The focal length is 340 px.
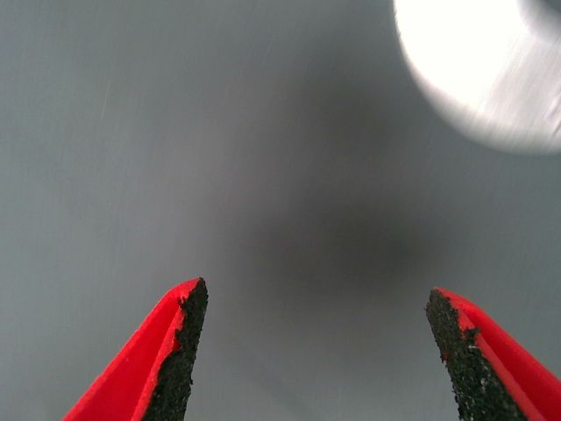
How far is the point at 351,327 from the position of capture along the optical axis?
0.589ft

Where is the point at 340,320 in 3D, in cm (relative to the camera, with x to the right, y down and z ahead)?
(2.8, 5.6, 17.8)

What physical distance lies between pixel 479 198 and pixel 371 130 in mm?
61

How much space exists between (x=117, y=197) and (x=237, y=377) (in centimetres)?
11.7

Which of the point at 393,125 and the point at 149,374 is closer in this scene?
the point at 149,374

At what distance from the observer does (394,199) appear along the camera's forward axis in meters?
0.156

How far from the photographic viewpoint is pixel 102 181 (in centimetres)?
15.2

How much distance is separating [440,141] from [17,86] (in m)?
0.178

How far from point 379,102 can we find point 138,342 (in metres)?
0.123

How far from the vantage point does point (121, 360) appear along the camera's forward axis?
2.60 inches

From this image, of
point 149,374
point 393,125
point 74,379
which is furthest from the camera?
point 74,379

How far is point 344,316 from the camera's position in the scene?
0.177 metres

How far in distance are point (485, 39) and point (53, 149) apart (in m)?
0.182

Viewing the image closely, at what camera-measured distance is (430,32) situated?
0.419 ft

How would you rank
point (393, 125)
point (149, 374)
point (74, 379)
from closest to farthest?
point (149, 374) → point (393, 125) → point (74, 379)

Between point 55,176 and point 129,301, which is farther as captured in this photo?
point 129,301

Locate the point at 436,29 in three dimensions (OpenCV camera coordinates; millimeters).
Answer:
(57, -70, 127)

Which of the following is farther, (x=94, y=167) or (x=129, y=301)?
(x=129, y=301)

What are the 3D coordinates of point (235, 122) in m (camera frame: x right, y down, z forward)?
(-0.021, -0.039, 0.144)

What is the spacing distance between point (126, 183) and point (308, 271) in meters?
0.094

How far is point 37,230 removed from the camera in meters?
0.160

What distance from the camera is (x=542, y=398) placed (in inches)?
2.42

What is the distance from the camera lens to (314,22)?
13.1 cm
